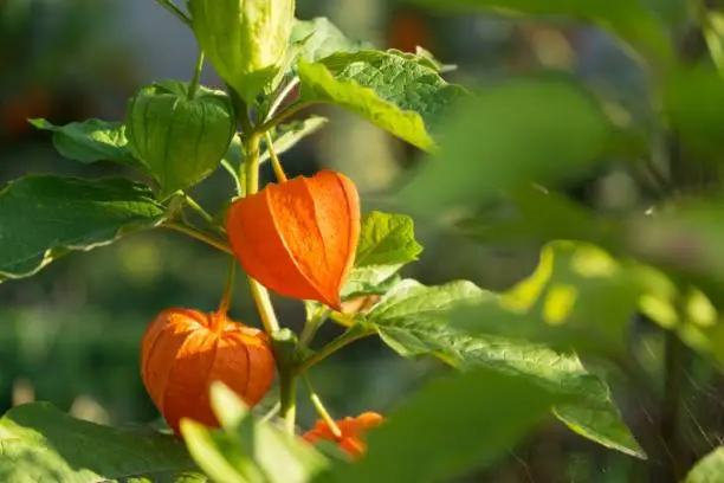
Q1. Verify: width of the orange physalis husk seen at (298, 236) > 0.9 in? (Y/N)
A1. Y.

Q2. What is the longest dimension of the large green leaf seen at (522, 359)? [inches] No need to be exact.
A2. About 4 in.

